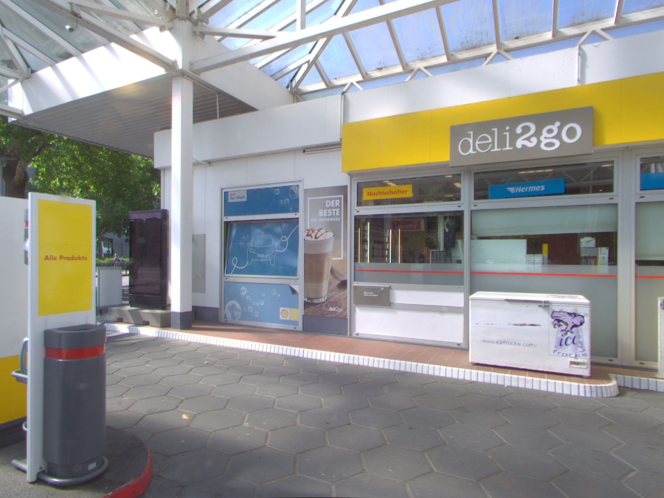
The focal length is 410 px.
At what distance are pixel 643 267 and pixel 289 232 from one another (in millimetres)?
5560

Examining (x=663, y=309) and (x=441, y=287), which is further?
(x=441, y=287)

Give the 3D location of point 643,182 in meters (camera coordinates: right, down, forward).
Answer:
(4.07, -0.83, 5.52)

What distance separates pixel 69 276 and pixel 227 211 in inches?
238

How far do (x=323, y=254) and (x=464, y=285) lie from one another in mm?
2513

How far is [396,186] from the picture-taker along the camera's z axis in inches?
338

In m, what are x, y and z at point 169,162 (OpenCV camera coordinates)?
(-3.71, -1.89, 9.16)

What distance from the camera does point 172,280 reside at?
925 centimetres

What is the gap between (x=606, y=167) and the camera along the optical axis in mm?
6792

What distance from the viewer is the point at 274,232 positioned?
26.8 feet

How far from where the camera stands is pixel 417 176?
22.4 feet

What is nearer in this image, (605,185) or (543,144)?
(543,144)

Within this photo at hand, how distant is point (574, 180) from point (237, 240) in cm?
668

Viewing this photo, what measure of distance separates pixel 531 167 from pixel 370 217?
2575 mm

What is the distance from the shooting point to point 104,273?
2802mm

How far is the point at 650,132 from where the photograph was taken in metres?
5.24

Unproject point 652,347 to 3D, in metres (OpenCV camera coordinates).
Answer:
(4.14, 1.23, 5.43)

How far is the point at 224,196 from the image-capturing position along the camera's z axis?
28.4 feet

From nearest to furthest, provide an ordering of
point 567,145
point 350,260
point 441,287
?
point 567,145, point 441,287, point 350,260

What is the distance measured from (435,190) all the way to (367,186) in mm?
1709

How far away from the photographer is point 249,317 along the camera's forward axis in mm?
8259

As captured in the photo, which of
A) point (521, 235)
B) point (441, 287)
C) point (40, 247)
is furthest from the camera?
point (441, 287)

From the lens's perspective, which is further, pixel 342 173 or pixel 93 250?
pixel 342 173
